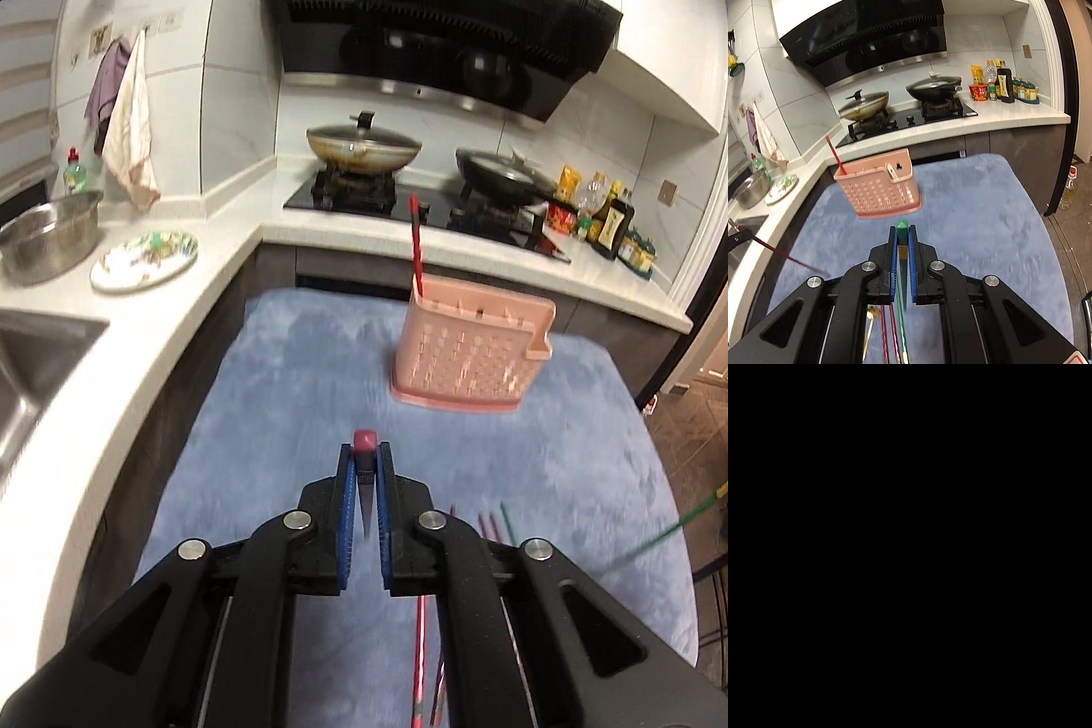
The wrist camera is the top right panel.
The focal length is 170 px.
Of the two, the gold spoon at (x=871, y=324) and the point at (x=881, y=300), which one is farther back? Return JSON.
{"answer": "gold spoon at (x=871, y=324)"}
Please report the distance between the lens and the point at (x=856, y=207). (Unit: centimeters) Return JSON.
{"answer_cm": 45.3}
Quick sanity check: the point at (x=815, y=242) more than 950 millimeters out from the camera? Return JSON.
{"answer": false}
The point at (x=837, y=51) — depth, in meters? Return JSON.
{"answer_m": 0.786}
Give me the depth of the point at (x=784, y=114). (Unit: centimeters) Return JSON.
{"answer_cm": 68.2}
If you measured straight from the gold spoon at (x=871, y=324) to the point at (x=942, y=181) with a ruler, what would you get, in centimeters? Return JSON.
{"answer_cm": 41.2}
